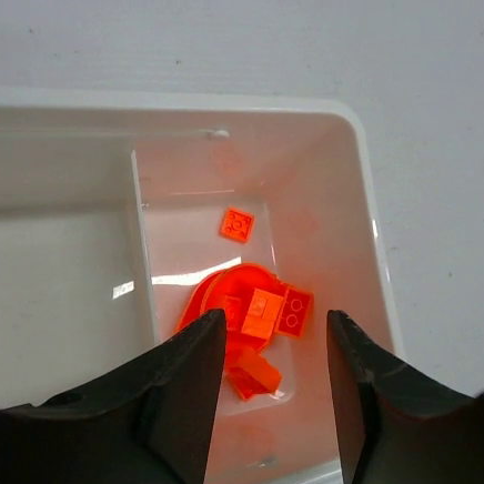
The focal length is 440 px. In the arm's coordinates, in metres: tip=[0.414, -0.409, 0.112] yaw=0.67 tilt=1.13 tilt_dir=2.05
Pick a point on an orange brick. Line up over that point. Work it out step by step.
Orange brick: at (238, 223)
Where the gripper would land: (241, 330)
Error right in the picture ~ 0.006 m
Error up in the picture ~ 0.063 m
Picture right, in the arm's axes = (cos(yaw), sin(yaw)) = (cos(0.67), sin(0.67)) = (0.784, 0.621)
Picture up, in the arm's axes = (-sin(yaw), cos(yaw)) = (-0.621, 0.784)
Move = error right * picture right + error up * picture up = 0.006 * (0.784, 0.621) + 0.063 * (-0.621, 0.784) = (-0.034, 0.053) m
Target = tip + move = (0.414, -0.409) + (-0.034, 0.053) = (0.380, -0.356) m
Distance to move = sqrt((-0.034)**2 + 0.053**2) = 0.063 m
Already lined up (within 0.02 m)? 0.063 >= 0.02, so no
